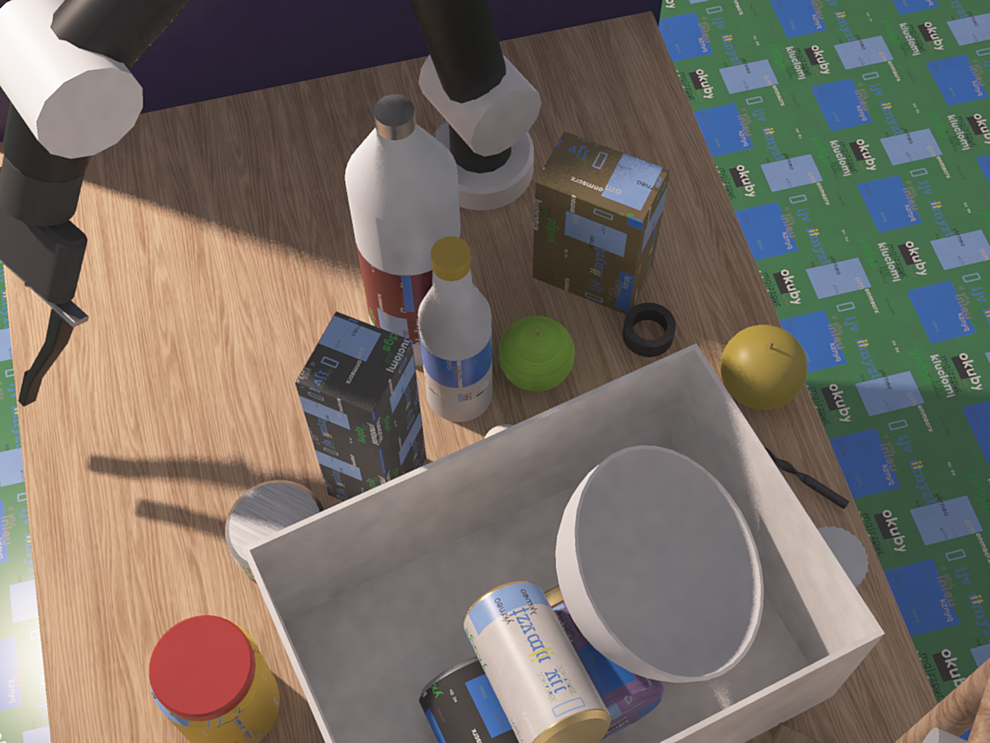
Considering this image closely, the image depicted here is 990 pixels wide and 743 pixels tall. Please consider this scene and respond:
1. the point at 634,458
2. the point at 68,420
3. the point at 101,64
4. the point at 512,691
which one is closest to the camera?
the point at 101,64

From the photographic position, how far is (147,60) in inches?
51.71

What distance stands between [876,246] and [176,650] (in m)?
1.638

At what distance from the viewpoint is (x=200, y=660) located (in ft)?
3.240

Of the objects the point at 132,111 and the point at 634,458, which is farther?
the point at 634,458

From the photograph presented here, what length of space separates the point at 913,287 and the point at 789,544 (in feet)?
4.433

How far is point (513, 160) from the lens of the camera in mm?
1301

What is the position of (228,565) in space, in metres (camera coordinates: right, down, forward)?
(-0.227, 0.165, 1.145)

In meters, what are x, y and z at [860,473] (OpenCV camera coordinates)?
(0.571, 0.159, 2.102)

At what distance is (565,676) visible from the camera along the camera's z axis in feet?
3.108

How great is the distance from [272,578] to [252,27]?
1.871 feet

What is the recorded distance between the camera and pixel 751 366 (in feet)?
3.806

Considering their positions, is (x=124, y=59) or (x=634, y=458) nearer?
(x=124, y=59)

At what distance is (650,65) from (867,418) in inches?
37.34

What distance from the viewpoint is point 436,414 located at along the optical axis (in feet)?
3.976

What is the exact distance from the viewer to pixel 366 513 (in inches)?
39.94

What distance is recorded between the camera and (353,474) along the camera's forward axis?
110.2 cm
